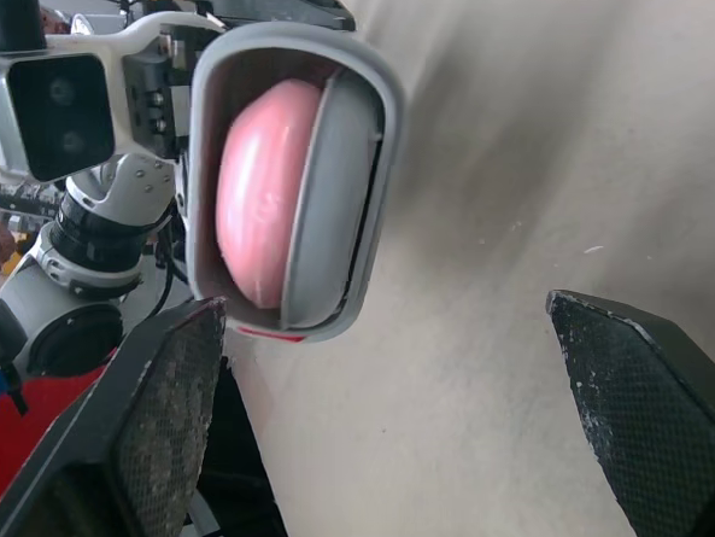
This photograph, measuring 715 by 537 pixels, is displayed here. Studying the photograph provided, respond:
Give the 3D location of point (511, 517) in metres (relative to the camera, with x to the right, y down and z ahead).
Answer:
(0.042, 0.067, 0.128)

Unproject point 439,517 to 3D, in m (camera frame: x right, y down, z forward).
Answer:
(0.026, 0.079, 0.150)

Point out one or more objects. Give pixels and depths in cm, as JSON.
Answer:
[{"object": "case", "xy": [356, 152], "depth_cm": 8.9}, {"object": "pink soap", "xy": [263, 196], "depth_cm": 8.8}]

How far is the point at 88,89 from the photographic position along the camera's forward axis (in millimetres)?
162

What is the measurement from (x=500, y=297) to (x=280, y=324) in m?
0.070

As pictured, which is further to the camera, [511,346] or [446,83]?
[446,83]

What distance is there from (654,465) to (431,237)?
11.3 cm

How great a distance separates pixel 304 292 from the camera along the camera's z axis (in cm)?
9.6

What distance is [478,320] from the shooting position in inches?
5.82

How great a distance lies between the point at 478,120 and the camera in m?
0.160

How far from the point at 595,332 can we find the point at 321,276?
0.170 ft

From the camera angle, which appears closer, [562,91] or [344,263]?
[344,263]

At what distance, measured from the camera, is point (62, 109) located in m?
0.159

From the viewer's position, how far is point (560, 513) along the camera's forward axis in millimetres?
116

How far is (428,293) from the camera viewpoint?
0.170m

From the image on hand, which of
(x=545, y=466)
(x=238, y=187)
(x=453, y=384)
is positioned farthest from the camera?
(x=453, y=384)

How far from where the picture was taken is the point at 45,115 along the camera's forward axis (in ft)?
0.509

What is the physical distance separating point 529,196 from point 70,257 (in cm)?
28.7
